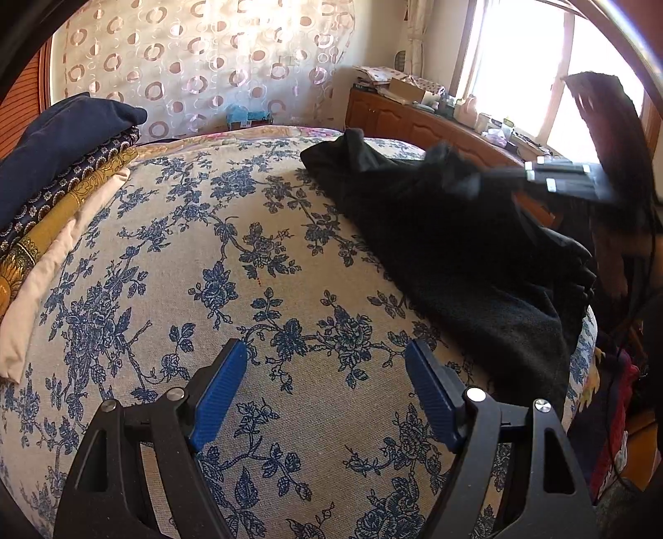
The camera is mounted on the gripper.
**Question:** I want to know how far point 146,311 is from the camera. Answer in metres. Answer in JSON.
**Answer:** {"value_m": 0.125}

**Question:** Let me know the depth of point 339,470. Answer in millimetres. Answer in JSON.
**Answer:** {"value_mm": 91}

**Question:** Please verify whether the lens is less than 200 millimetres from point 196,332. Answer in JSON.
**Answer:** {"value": true}

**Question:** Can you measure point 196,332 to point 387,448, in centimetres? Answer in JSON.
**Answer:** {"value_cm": 11.6}

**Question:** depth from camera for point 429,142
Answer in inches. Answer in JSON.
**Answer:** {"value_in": 50.3}

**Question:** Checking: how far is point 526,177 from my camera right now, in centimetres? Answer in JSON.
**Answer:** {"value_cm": 13.2}

